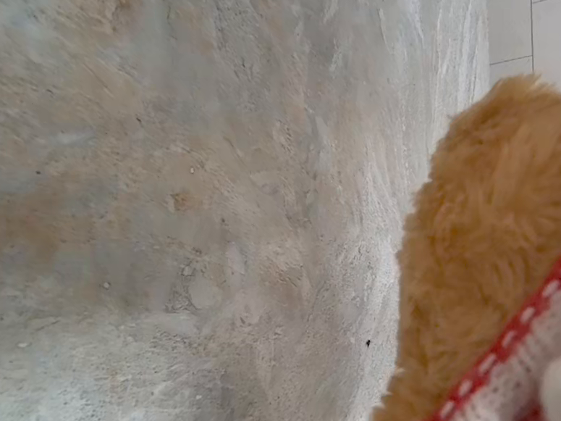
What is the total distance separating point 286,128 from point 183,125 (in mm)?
65

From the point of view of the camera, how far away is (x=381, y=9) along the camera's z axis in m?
0.347

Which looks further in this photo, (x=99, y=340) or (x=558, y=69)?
(x=558, y=69)

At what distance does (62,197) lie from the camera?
6.01 inches

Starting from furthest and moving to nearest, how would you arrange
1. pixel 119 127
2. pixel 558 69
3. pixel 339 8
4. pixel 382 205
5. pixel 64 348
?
1. pixel 558 69
2. pixel 382 205
3. pixel 339 8
4. pixel 119 127
5. pixel 64 348

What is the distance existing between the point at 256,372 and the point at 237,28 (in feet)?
0.451

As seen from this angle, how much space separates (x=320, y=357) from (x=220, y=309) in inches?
3.08

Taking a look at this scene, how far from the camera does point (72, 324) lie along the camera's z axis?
0.149 m

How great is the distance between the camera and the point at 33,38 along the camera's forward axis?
152 millimetres

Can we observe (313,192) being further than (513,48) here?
No

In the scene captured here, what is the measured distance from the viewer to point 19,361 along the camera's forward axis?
13.7 cm

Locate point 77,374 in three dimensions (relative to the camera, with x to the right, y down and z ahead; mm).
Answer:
(-59, 46, 148)

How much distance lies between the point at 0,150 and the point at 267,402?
0.447ft

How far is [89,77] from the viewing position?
0.164 m

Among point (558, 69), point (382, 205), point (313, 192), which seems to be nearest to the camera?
point (313, 192)

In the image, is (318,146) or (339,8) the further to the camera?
(339,8)

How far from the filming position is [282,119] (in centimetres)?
24.3

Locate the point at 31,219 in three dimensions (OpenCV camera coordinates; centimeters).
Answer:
(-6.6, 0.4, 14.4)

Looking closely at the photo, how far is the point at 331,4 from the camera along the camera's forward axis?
291 mm

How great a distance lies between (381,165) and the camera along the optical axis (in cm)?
32.8

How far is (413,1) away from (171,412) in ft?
1.136

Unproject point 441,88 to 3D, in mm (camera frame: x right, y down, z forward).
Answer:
(150, -102, 448)

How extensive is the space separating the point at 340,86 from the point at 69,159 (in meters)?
0.175
